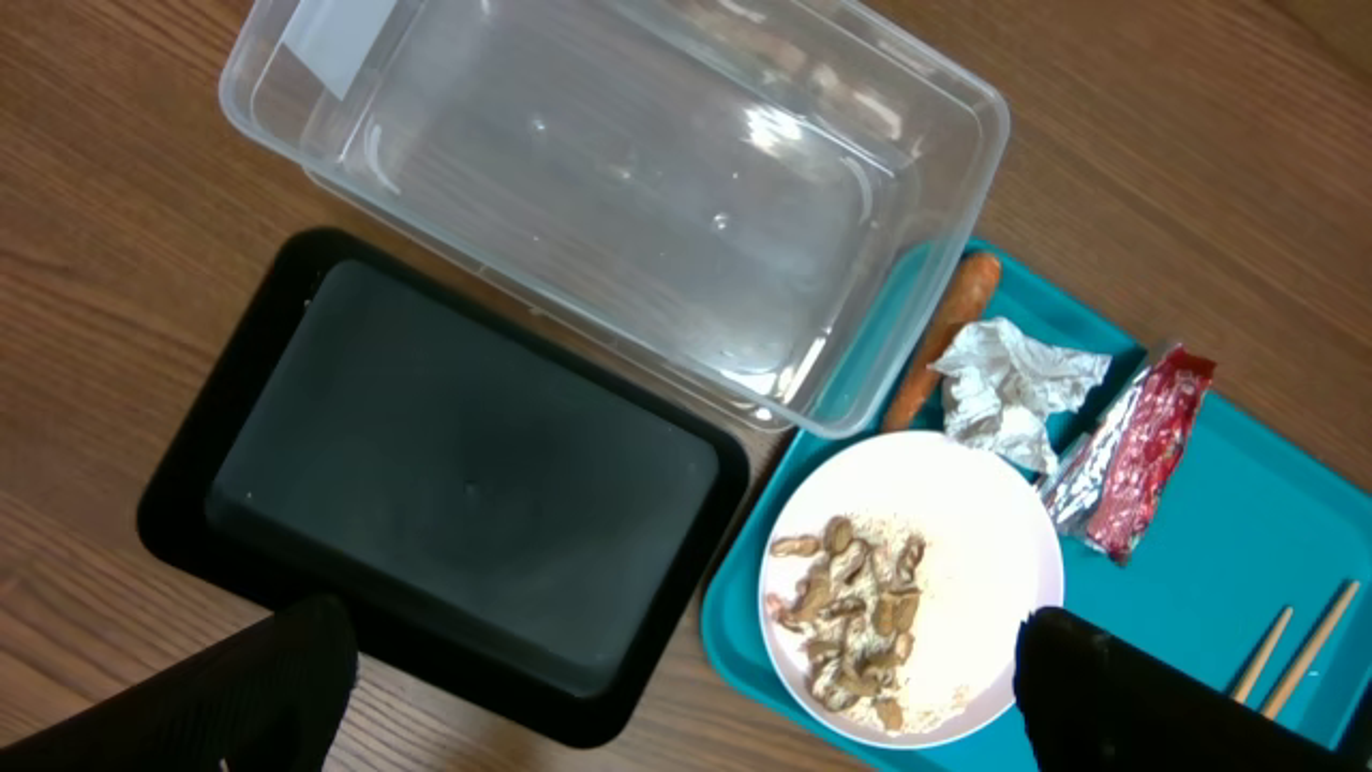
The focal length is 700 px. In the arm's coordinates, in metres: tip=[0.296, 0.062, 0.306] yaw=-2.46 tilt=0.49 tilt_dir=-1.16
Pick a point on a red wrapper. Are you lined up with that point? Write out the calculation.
Red wrapper: at (1102, 492)
Where the gripper would land: (608, 454)
Offset right in the image ≈ 0.286 m
Offset up in the image ≈ -0.020 m
Image right, in the arm's axes = (cos(yaw), sin(yaw)) = (cos(-2.46), sin(-2.46)) = (-0.777, -0.630)
Image up, in the arm's axes = (-sin(yaw), cos(yaw)) = (0.630, -0.777)
Move = offset right · image right + offset up · image up = 0.286 · (-0.777, -0.630) + (-0.020) · (0.630, -0.777) = (-0.235, -0.165) m
Target = tip + move = (0.296, 0.062) + (-0.235, -0.165) = (0.061, -0.103) m
Length of the move = √((-0.235)² + (-0.165)²) = 0.287 m
Lined up (within 0.02 m)? 0.287 ≥ 0.02, so no
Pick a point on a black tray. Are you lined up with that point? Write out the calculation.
Black tray: at (416, 468)
Where the gripper would land: (608, 454)
Offset right in the image ≈ -0.106 m
Offset up in the image ≈ -0.009 m
Image right, in the arm's axes = (cos(yaw), sin(yaw)) = (cos(-2.46), sin(-2.46)) = (-0.777, -0.630)
Image up, in the arm's axes = (-sin(yaw), cos(yaw)) = (0.630, -0.777)
Move = offset right · image right + offset up · image up = -0.106 · (-0.777, -0.630) + (-0.009) · (0.630, -0.777) = (0.077, 0.074) m
Target = tip + move = (0.296, 0.062) + (0.077, 0.074) = (0.373, 0.136) m
Length of the move = √(0.077² + 0.074²) = 0.107 m
Lined up (within 0.02 m)? 0.107 ≥ 0.02, so no
